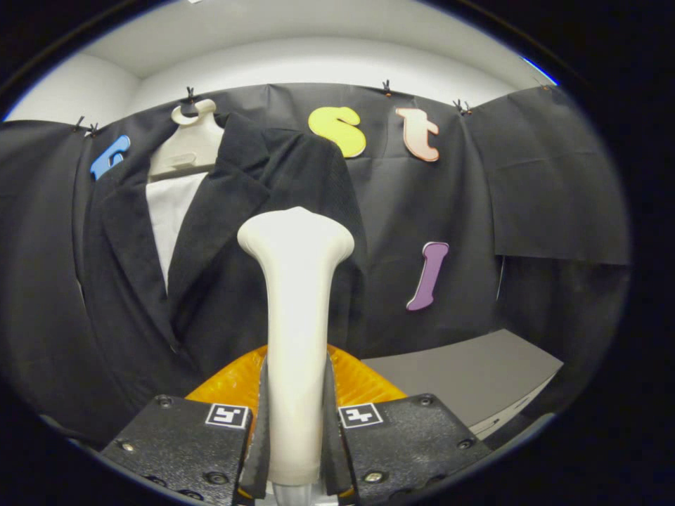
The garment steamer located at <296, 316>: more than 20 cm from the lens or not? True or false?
False.

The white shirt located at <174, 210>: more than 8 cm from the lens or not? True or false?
True.

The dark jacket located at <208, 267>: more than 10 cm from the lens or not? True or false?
True.

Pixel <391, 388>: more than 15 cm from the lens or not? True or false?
False.

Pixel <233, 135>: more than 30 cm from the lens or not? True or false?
False.

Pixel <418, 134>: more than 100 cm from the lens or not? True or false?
False.

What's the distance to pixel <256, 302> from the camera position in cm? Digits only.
18.6

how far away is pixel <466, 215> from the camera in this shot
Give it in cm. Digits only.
68.4

